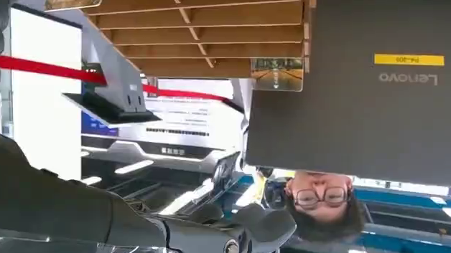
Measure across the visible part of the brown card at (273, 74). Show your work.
Physical span ~ 5.4 cm
Edge pixels: (251, 74), (303, 74)
Span in the image = 303 - 251 = 52 px
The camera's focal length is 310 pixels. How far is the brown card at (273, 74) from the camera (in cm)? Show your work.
Distance = focal length * physical span / span in the image = 310 * 5.4 / 52 = 32.2 cm
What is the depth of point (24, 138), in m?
3.154
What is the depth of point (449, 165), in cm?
32.8
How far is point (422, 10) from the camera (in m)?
0.375
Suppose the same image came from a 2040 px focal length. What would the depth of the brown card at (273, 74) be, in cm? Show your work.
Distance = focal length * physical span / span in the image = 2040 * 5.4 / 52 = 211.8 cm
